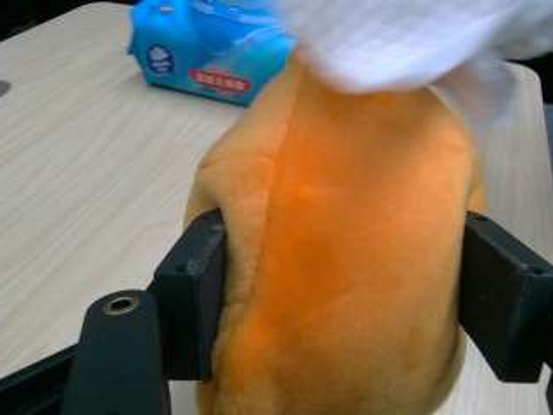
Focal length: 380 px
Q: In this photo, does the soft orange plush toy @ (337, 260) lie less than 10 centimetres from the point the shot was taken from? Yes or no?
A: yes
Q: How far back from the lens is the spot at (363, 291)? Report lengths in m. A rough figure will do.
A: about 0.07 metres
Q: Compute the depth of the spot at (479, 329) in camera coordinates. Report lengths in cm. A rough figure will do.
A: about 8 centimetres
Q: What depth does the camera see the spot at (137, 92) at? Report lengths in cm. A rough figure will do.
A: about 38 centimetres
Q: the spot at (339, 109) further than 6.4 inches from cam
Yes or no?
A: no
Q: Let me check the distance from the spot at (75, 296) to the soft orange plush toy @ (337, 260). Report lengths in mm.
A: about 198 millimetres
